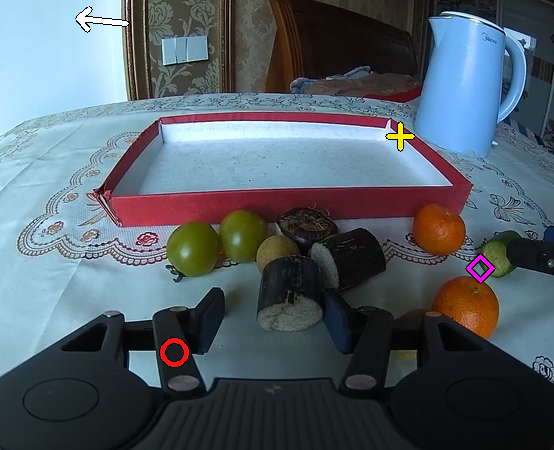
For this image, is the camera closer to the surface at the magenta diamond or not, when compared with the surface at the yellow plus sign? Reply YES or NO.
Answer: YES
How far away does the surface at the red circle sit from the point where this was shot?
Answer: Estimated at 7.3 cm.
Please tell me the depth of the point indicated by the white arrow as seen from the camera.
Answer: 56.2 cm.
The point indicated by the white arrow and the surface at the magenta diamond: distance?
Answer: I get 101.7 cm.
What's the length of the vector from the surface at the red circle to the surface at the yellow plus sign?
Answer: ~37.7 cm
